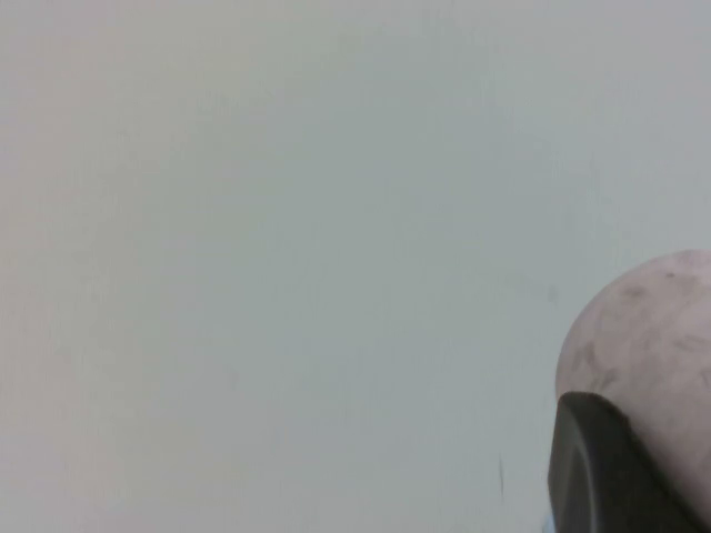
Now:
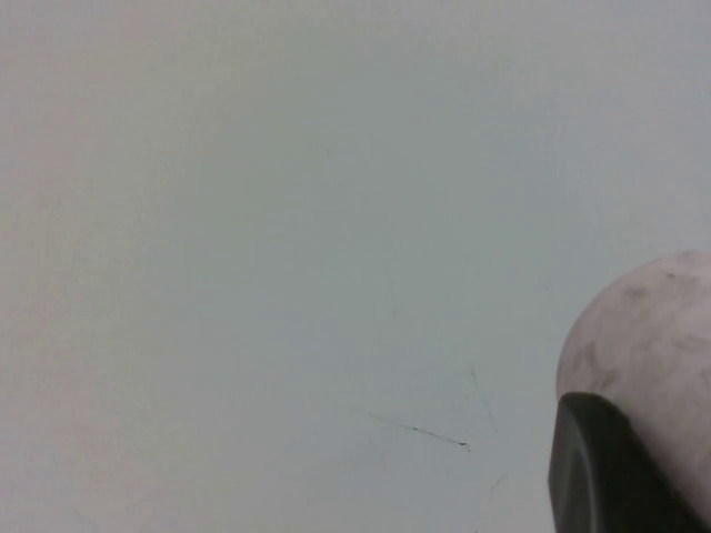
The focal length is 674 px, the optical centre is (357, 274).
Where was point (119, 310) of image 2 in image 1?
[234, 141]
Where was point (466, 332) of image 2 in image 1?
[575, 170]
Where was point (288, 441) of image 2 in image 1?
[393, 270]
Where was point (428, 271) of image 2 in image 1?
[541, 106]
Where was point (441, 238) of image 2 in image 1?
[559, 69]
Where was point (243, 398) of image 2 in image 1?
[352, 229]
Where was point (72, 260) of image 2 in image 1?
[188, 89]
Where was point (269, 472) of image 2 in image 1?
[375, 297]
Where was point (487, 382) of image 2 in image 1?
[592, 221]
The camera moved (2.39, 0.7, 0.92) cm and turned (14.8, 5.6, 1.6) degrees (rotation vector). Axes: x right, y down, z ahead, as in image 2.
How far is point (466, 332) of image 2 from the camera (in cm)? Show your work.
In image 1: (575, 170)
Lens distortion: small
Corrected for the turn = (575, 170) rotated by (-14.8, -5.6, -1.6) degrees = (502, 341)
Disparity in x = 502 - 466 = 36 px
Pixels from centre = 502 - 357 = 145 px
Depth = (focal length · move right - pixels from centre · move ahead) / disparity = (674 · 2.39 - 145 · 0.92) / 36 = (1610.86 - 133.4) / 36 = 1477.46 / 36 = 41.0 cm
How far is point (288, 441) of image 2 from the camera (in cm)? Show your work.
In image 1: (393, 270)
Lens distortion: small
Corrected for the turn = (393, 270) rotated by (-14.8, -5.6, -1.6) degrees = (329, 448)
Disparity in x = 329 - 288 = 41 px
Pixels from centre = 329 - 357 = -28 px
Depth = (focal length · move right - pixels from centre · move ahead) / disparity = (674 · 2.39 - (-28) · 0.92) / 41 = (1610.86 - (-25.76)) / 41 = 1636.62 / 41 = 39.9 cm
